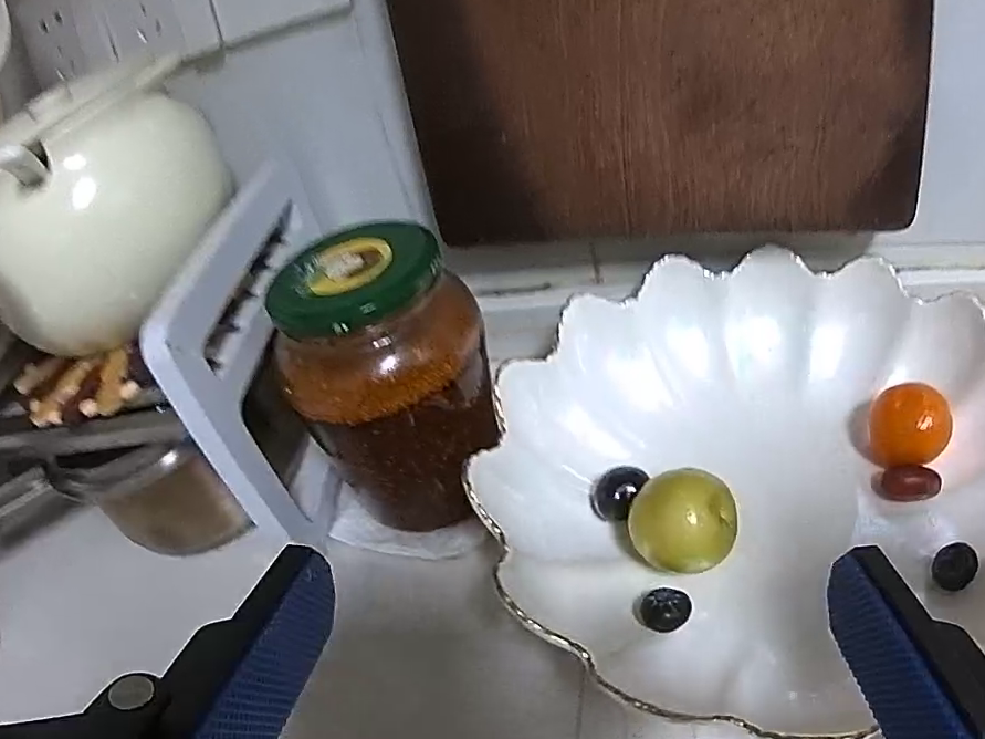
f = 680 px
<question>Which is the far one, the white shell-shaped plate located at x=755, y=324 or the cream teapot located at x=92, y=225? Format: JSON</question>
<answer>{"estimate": "white shell-shaped plate"}</answer>
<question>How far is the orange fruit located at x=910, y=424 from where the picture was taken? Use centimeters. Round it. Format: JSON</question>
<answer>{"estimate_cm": 31}</answer>
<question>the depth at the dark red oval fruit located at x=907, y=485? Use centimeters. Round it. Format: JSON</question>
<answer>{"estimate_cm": 30}</answer>
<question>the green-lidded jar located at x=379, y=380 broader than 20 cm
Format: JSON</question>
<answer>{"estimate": false}</answer>
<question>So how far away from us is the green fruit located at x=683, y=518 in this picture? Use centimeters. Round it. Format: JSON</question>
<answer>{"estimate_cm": 28}</answer>
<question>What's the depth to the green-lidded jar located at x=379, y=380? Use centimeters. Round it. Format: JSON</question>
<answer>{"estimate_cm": 28}</answer>
